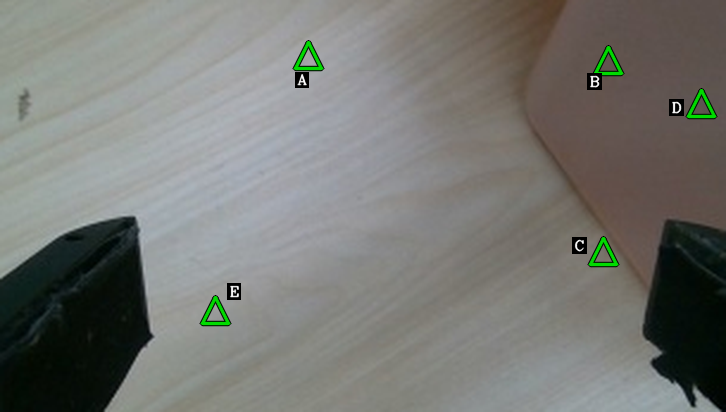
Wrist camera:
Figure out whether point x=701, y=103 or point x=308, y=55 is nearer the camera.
point x=701, y=103
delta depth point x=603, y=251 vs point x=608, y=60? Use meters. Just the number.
0.056
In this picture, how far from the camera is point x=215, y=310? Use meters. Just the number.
0.214
